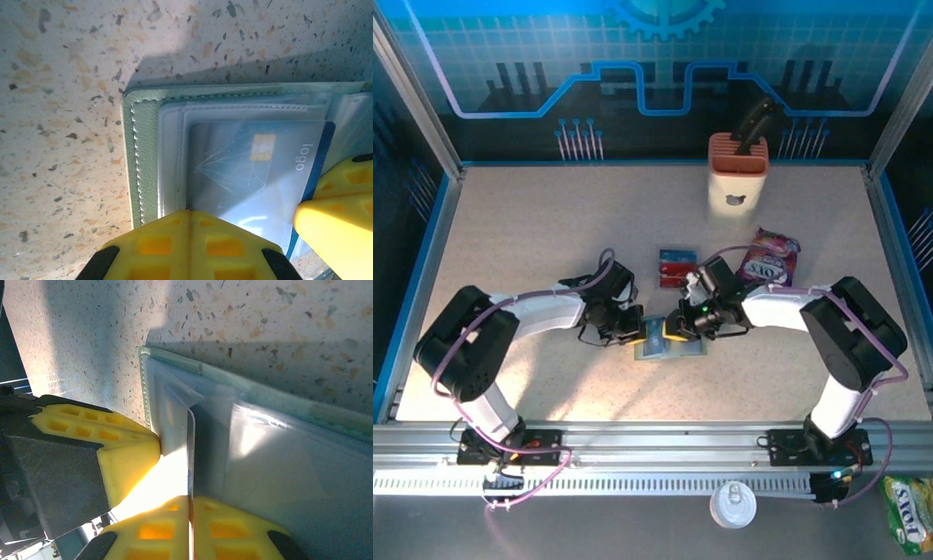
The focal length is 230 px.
Q: Does the camera see the pale blue credit card at pixel (x=250, y=175) at a greater distance than the point at (x=133, y=53)? True or false?
A: true
Q: Is the point at (x=229, y=200) farther from the camera than the point at (x=68, y=147)? True or false?
A: true
Q: Say the depth of the point at (x=178, y=130). I need it in metres. Round it. Digits only.
A: 0.07
Q: What is the depth value of the point at (x=209, y=88) (metres)? Round it. Digits only.
A: 0.07
Q: the depth at the point at (x=18, y=180) (metres)? Round it. Digits only.
A: 0.06
